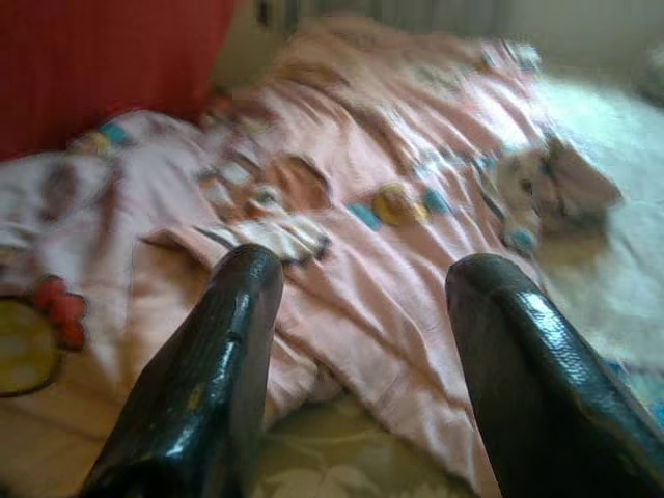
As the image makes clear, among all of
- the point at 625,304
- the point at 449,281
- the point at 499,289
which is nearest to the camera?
the point at 499,289

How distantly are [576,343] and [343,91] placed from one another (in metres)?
0.846

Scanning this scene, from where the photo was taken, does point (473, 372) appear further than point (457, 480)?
No

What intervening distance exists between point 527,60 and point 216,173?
1032mm

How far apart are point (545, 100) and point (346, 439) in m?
1.042

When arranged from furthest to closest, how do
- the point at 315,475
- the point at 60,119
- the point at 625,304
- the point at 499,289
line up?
1. the point at 625,304
2. the point at 60,119
3. the point at 315,475
4. the point at 499,289

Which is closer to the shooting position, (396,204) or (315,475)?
(315,475)

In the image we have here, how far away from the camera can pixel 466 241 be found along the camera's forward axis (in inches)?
19.70

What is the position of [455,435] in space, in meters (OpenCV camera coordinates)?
(0.101, 0.155, 0.347)

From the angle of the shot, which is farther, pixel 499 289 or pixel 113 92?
pixel 113 92

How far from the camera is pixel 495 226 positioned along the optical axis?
53.5 cm

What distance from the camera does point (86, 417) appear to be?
0.941 ft

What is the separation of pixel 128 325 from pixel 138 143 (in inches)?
11.90

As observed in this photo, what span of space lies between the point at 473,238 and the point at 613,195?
0.255m

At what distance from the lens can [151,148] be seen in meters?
0.513

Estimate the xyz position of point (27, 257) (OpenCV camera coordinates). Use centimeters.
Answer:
(-24.0, 0.6, 32.4)

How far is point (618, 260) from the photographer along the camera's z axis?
23.77 inches

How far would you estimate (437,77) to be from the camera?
1041 mm

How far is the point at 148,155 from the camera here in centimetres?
48.8

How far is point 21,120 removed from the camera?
394 millimetres

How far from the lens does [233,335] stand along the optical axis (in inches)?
2.65

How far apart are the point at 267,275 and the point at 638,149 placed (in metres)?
1.117

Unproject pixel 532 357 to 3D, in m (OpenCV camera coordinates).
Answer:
(0.030, 0.016, 0.063)
